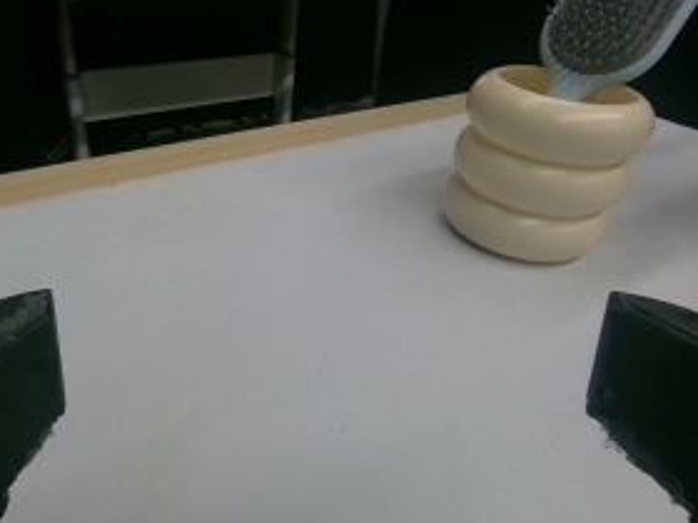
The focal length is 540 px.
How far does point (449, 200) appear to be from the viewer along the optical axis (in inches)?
14.54

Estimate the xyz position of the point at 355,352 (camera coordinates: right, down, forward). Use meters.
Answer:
(0.002, 0.044, 0.266)

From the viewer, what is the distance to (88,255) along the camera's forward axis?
29.6cm

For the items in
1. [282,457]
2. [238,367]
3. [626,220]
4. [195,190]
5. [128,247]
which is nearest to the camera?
[282,457]

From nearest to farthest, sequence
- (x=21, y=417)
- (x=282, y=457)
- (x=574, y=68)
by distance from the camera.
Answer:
(x=21, y=417) < (x=282, y=457) < (x=574, y=68)

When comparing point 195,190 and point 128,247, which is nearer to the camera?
point 128,247

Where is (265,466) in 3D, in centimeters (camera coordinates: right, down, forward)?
(-3.2, 8.0, 20.5)

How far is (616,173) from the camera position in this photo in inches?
13.09

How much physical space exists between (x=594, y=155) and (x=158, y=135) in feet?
6.553

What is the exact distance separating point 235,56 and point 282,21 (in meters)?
0.198

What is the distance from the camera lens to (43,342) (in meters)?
0.073

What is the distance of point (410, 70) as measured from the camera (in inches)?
64.84

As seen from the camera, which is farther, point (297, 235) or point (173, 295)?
point (297, 235)

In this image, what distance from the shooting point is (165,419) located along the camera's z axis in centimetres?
21.4

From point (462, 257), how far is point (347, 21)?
7.051 feet

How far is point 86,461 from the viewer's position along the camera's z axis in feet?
0.628

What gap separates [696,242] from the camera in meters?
0.418

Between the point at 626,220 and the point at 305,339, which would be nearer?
the point at 305,339

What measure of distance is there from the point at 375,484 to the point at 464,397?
2.63 inches

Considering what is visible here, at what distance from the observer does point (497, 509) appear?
0.686 ft

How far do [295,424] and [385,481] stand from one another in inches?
1.67

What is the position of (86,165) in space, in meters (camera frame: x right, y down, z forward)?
(-0.222, -0.081, 0.434)

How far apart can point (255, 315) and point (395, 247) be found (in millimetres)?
113
